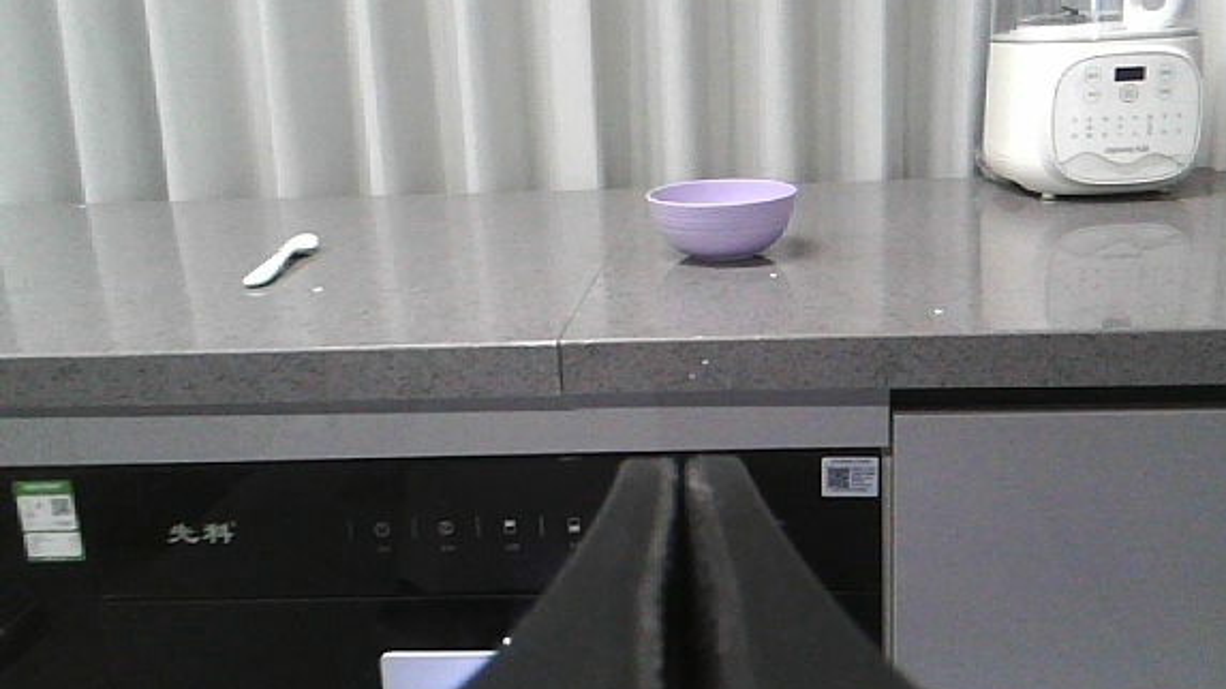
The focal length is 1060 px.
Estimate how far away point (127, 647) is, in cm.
82.4
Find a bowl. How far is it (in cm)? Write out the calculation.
Position in the image: (719, 219)
Edges: (655, 221), (788, 221)
Size in pixels = 788 - 655 = 133 px
Actual size ≈ 11.5 cm
Distance from the camera = focal length × actual size / size in pixels = 1060 × 11.5 / 133 = 91.7 cm
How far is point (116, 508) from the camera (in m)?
0.796
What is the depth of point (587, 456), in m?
0.764
